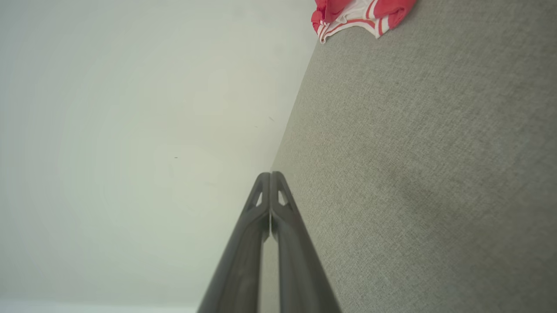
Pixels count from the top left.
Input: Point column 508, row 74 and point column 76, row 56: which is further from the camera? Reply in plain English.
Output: Point column 76, row 56 is the more distant one.
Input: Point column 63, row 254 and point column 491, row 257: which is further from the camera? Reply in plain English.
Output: Point column 63, row 254 is the more distant one.
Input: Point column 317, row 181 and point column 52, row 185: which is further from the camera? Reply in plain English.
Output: Point column 52, row 185 is the more distant one.
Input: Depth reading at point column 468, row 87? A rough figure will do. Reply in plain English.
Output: I'd say 0.13 metres.
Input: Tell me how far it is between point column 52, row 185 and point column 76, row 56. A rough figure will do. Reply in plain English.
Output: About 0.34 metres.
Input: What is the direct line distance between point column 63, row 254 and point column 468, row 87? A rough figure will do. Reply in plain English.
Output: 0.96 metres or so.
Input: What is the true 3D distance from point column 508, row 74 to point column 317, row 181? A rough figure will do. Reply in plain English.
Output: I get 0.19 metres.
